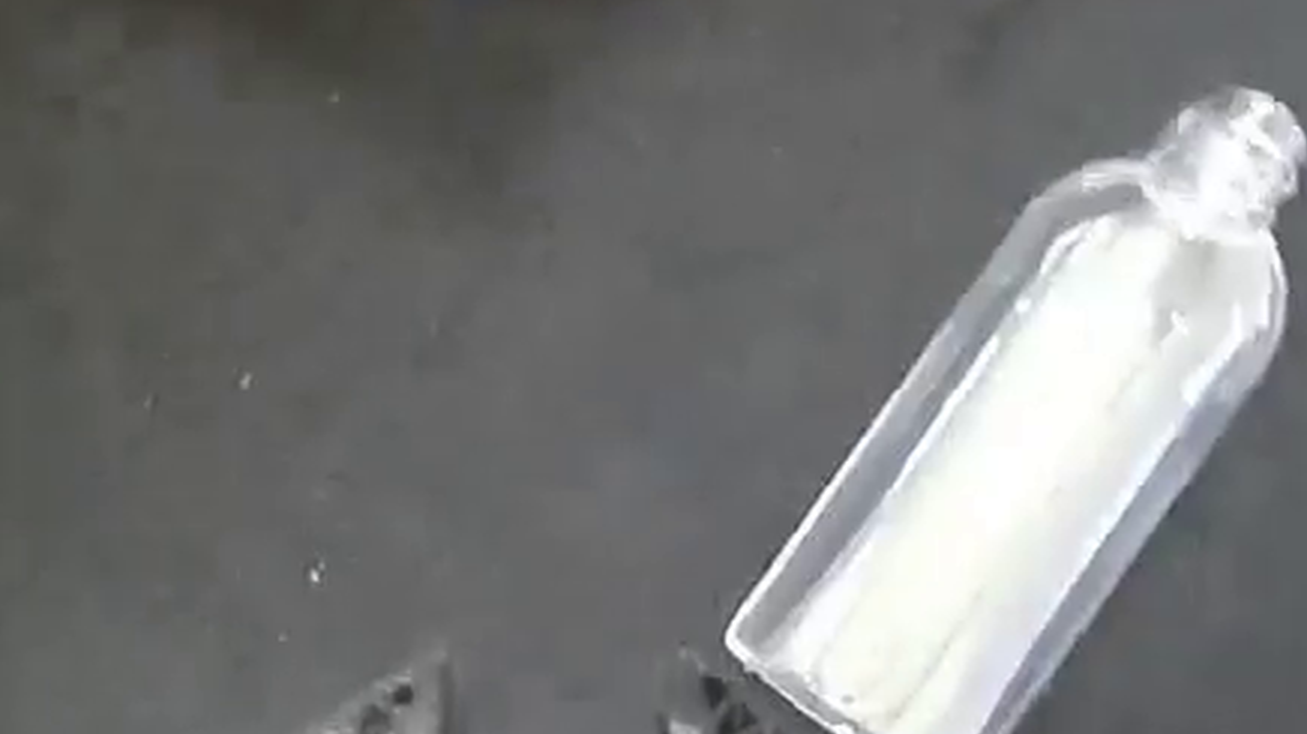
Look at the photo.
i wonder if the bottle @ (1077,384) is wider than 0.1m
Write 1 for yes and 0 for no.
0
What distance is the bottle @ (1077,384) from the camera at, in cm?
23.8cm.
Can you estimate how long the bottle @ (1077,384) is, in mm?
137mm.
